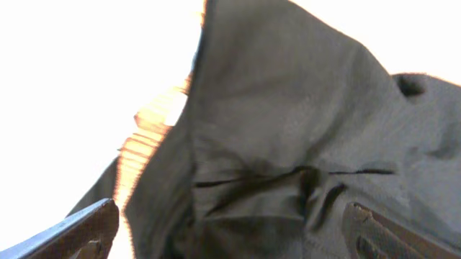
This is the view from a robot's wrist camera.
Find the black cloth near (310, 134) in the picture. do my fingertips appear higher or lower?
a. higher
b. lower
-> b
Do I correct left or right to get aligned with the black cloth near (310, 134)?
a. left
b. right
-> b
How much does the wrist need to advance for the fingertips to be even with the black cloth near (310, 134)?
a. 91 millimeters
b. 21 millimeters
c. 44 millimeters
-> a
